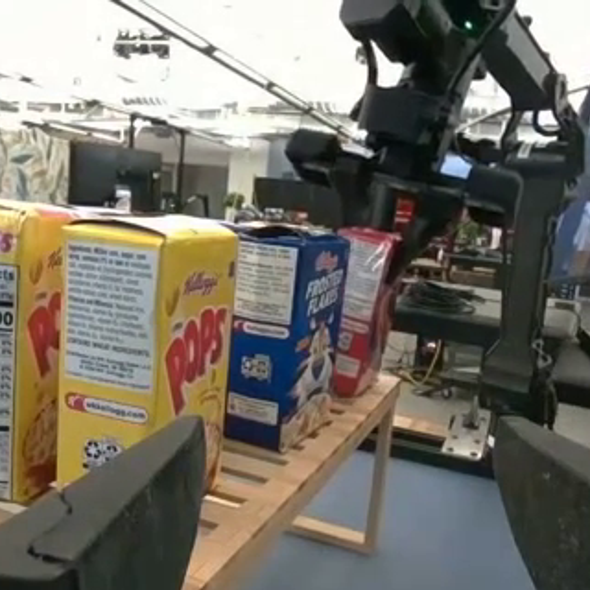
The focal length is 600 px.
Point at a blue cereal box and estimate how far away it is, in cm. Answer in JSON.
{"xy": [290, 260], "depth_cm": 31.6}
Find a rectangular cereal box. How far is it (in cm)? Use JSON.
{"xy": [0, 260], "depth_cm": 22.4}
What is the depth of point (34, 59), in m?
4.871
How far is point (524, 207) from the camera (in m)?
0.679
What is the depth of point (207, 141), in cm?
502.8
